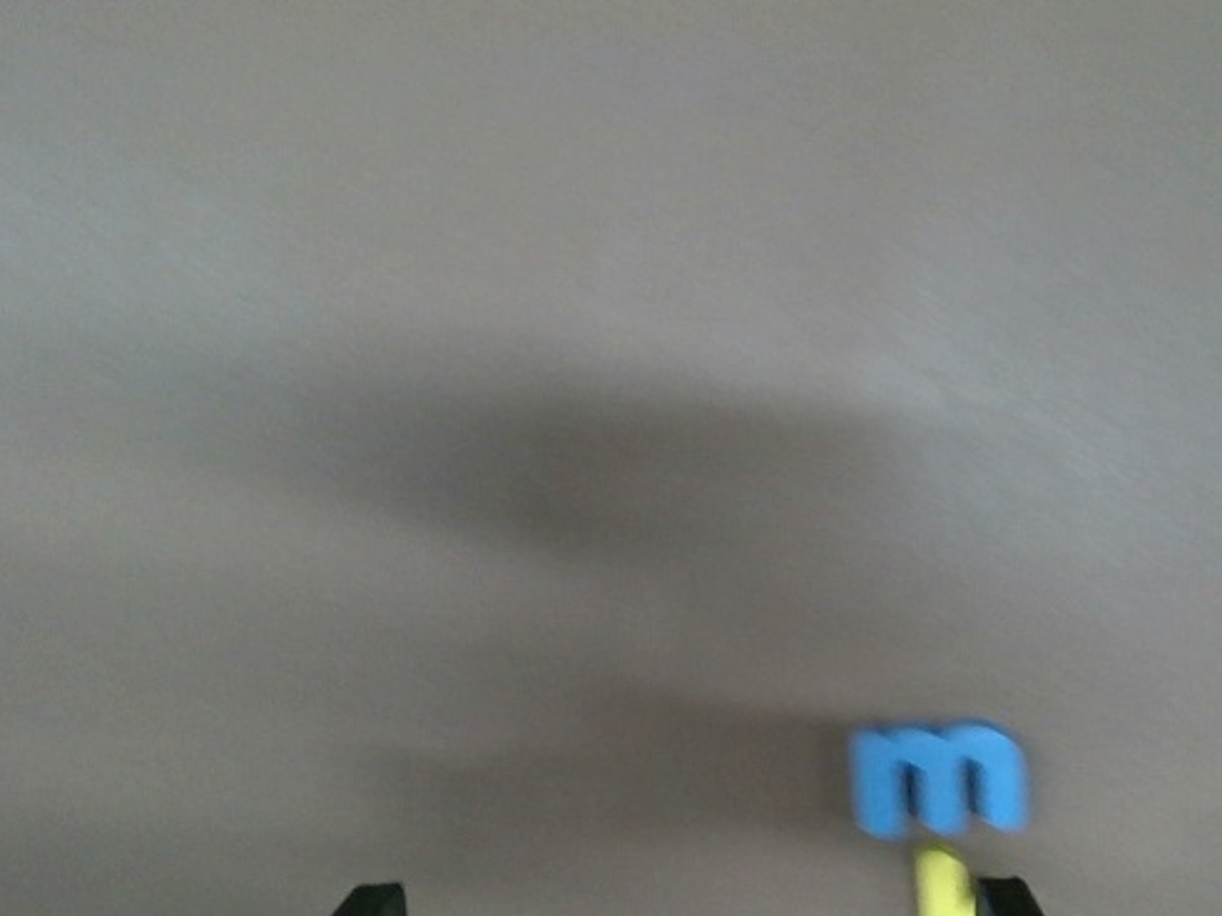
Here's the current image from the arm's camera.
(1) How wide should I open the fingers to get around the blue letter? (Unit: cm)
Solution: 2.5
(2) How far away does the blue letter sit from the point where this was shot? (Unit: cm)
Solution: 21.3
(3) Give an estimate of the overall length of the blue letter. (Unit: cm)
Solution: 3.9
